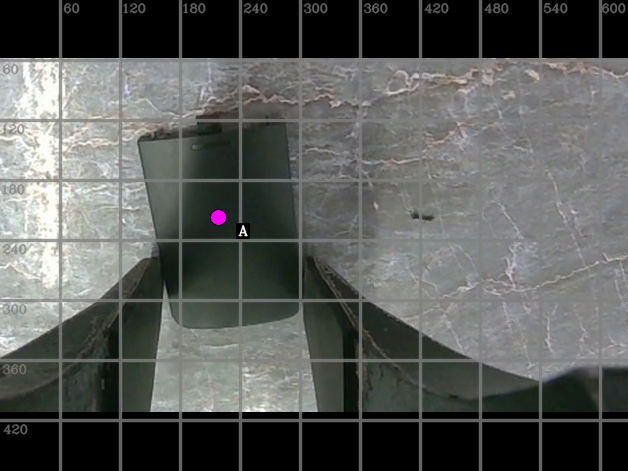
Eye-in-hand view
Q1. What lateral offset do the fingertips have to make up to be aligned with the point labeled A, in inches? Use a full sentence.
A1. To be in line with the point labeled A, the fingertips should slide 0.1 in to the left.

